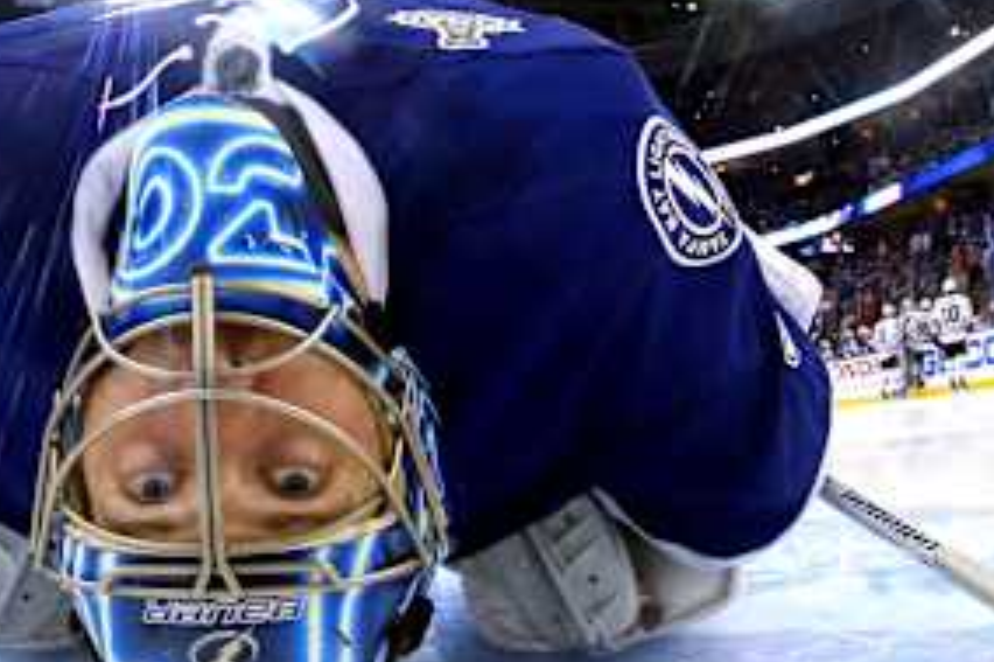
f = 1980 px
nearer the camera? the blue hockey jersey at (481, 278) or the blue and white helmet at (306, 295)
The blue and white helmet
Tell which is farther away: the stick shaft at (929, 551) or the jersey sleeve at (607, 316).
The stick shaft
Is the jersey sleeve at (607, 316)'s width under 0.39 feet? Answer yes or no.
No
